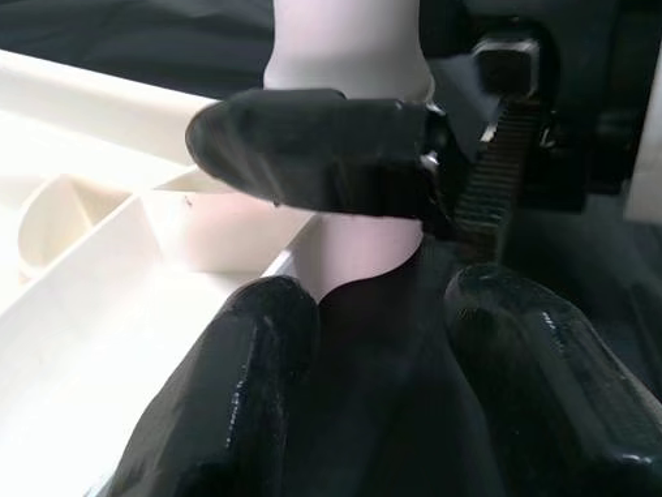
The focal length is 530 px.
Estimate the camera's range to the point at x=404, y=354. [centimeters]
15.6 cm
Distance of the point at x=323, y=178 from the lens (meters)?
0.103 m
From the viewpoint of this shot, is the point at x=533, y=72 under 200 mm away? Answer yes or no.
yes
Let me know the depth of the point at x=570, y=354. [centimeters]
6.5 cm
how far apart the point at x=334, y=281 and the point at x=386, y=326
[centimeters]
2.3 cm
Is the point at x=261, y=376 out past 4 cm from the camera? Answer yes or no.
yes
